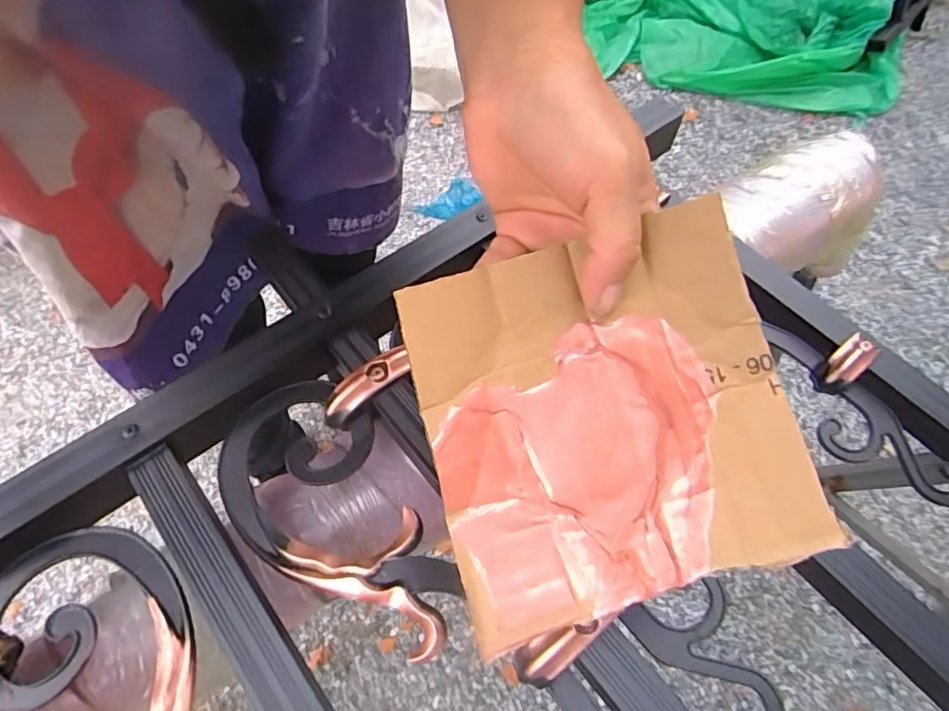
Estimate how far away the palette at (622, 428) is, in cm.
24.3
